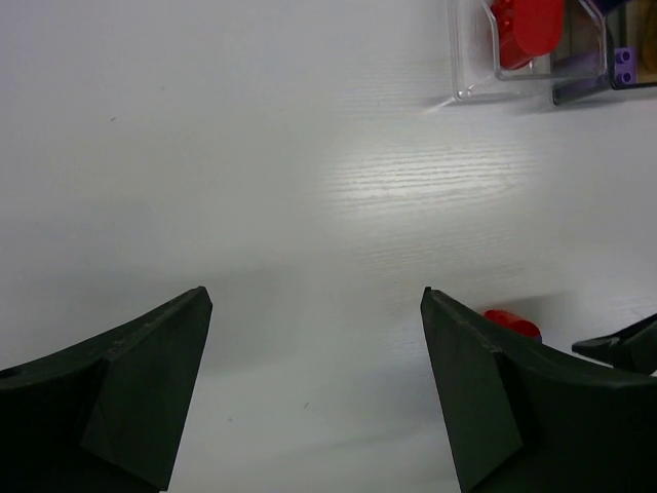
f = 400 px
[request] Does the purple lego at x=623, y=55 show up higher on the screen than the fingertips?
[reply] Yes.
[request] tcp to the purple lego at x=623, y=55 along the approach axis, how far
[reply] Roughly 0.234 m.
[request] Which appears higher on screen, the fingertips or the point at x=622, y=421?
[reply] The fingertips are higher in the photo.
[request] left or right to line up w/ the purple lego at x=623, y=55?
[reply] Hmm, right.
